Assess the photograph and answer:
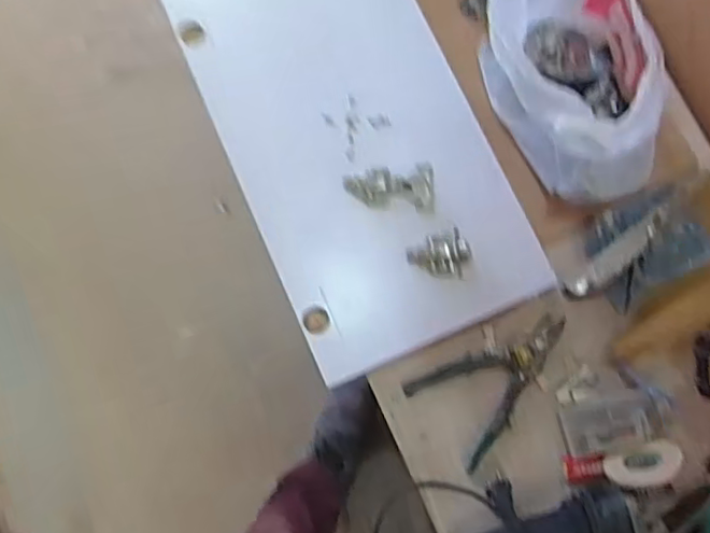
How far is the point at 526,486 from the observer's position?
886mm

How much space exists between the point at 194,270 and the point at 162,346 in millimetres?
177

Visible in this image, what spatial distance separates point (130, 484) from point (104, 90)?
86.3 centimetres

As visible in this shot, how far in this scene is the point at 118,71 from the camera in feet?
5.29

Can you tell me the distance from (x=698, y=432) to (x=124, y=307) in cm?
115.5

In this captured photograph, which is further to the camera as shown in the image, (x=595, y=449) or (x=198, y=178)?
(x=198, y=178)

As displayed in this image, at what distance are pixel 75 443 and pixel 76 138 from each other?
656 mm

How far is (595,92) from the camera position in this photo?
0.96 meters

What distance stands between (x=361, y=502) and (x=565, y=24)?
3.159ft

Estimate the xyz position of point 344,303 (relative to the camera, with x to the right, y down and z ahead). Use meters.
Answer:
(-0.013, 0.049, 0.917)

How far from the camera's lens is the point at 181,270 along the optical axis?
1.55 meters

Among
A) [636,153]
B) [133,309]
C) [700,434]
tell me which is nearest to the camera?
[636,153]

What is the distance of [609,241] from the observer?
3.099ft

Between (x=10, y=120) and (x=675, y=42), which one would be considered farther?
(x=10, y=120)

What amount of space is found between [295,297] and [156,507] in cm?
78.8

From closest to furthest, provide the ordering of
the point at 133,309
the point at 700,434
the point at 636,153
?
the point at 636,153 < the point at 700,434 < the point at 133,309

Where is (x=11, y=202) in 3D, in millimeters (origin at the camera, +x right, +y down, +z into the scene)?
(-739, -137, 1536)

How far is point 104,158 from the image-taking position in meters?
1.55

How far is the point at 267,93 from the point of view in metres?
0.97

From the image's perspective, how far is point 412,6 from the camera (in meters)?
1.00

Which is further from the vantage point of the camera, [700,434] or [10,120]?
[10,120]

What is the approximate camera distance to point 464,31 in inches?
39.00

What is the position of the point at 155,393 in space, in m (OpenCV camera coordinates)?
(-0.428, 0.274, 1.511)
